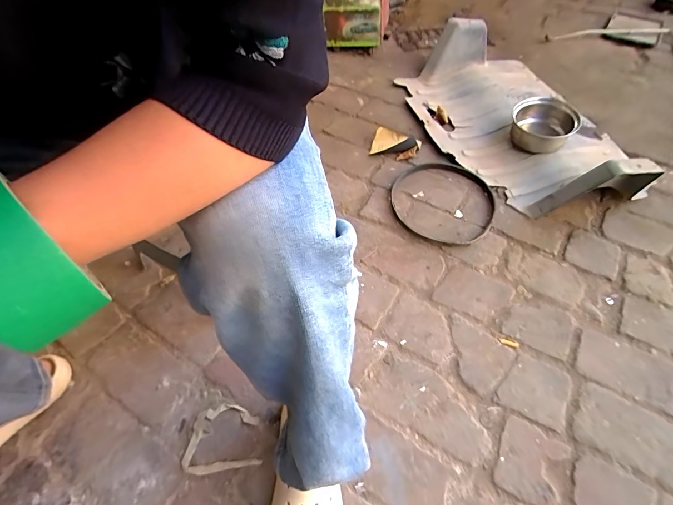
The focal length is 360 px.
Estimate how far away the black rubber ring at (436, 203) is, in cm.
90.8
